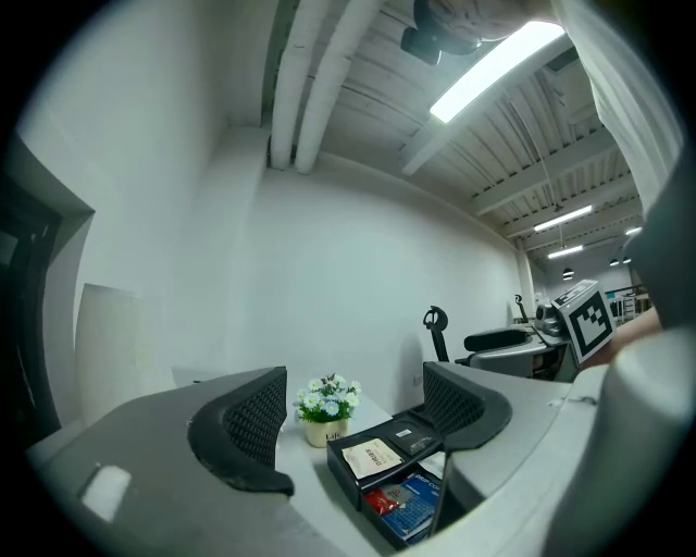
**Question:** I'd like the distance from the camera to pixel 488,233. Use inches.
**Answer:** 99.8 in

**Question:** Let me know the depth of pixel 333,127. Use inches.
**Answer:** 50.8 in

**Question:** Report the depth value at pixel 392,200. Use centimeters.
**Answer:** 164.4 cm

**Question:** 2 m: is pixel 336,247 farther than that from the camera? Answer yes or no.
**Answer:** no

